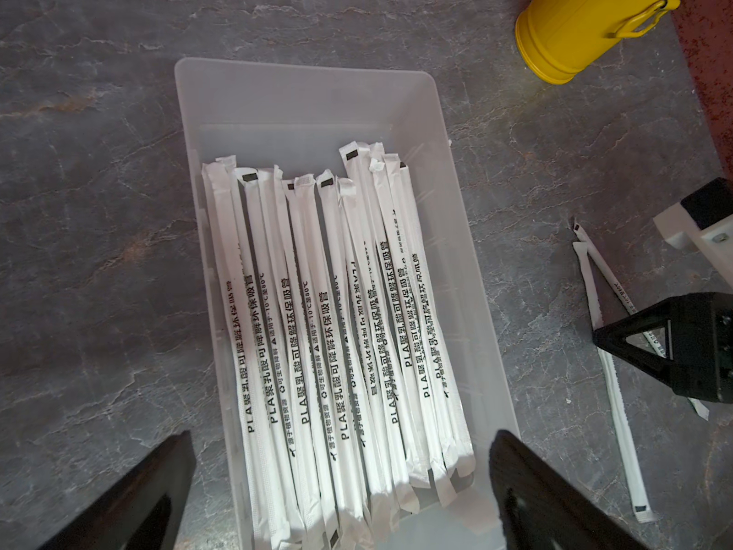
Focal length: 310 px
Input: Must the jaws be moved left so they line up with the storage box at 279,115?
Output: Yes
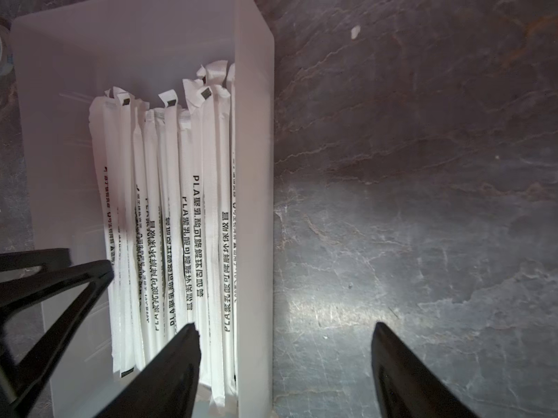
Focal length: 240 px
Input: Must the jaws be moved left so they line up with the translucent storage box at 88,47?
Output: Yes
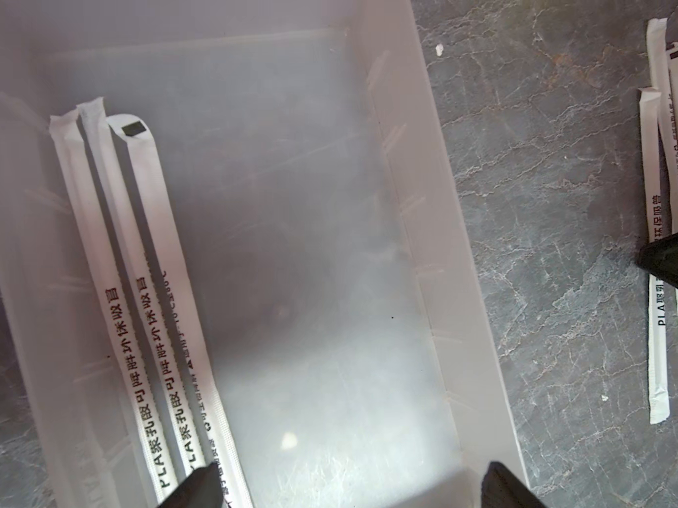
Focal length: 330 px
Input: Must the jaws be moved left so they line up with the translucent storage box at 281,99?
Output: Yes
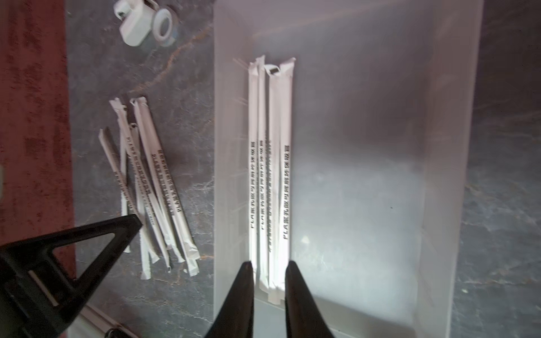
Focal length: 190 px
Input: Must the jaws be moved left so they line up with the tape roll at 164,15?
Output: Yes
